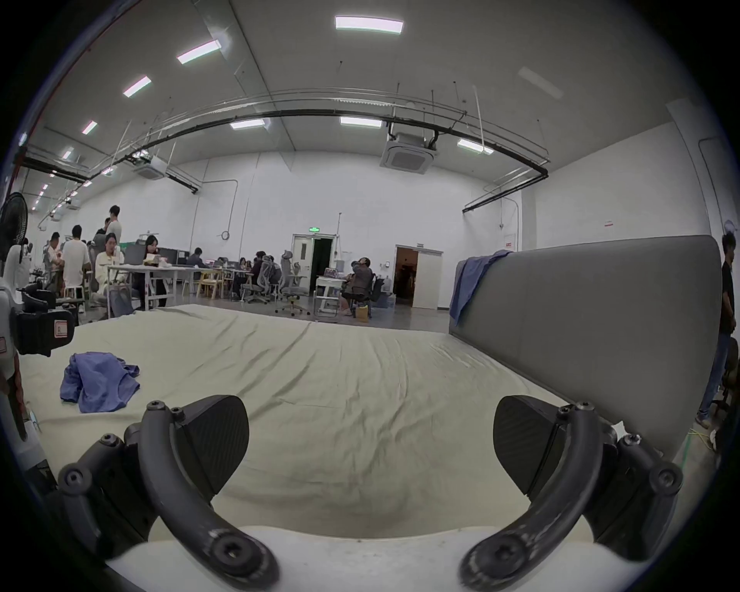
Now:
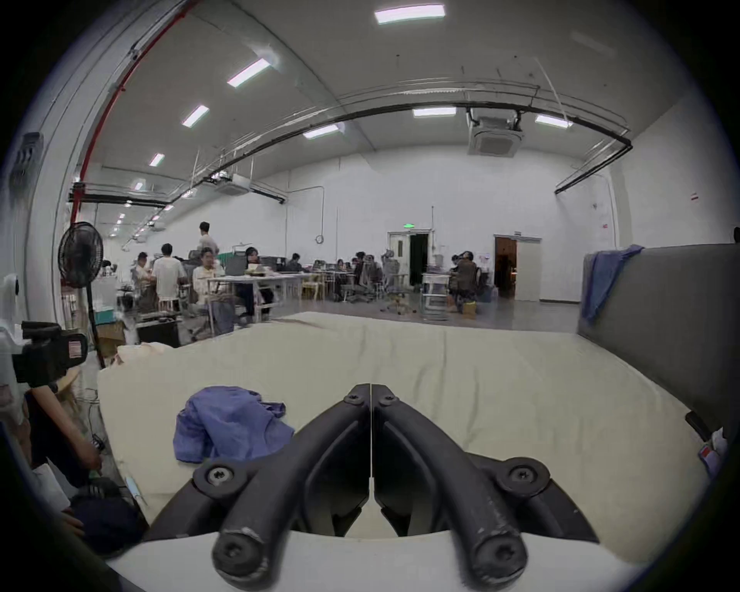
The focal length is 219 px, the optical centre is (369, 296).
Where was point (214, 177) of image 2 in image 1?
[135, 156]
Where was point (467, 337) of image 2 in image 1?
[327, 330]
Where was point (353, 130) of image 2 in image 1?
[278, 128]
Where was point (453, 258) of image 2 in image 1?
[352, 264]
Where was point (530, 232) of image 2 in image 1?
[433, 245]
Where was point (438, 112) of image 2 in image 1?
[364, 122]
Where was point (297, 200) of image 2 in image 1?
[209, 192]
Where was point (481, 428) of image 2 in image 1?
[285, 400]
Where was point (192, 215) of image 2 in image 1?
[106, 195]
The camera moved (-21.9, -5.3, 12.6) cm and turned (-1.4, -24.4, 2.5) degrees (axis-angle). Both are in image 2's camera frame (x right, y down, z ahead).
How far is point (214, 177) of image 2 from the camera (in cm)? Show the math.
Same point in image 1: (135, 156)
Lens distortion: too large to triangulate
Depth ~ 485.2 cm
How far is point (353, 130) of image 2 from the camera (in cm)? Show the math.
Same point in image 1: (278, 128)
Lens distortion: too large to triangulate
Depth ~ 528.7 cm
